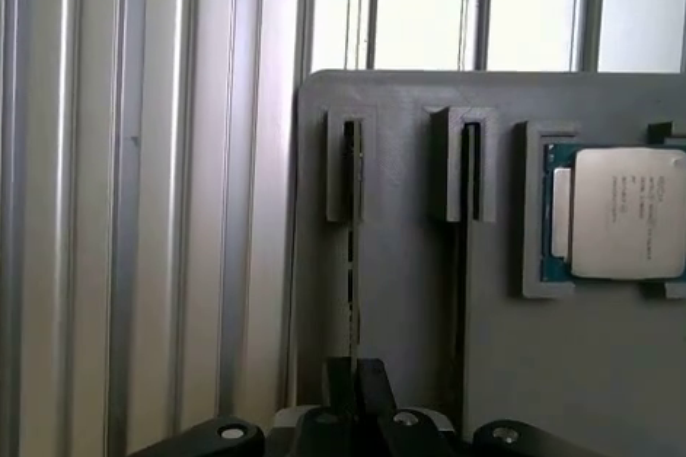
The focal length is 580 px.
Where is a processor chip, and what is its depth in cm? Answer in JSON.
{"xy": [629, 235], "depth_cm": 18.5}
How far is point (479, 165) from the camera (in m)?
0.174
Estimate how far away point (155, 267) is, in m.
0.203
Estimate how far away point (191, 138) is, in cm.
20.1
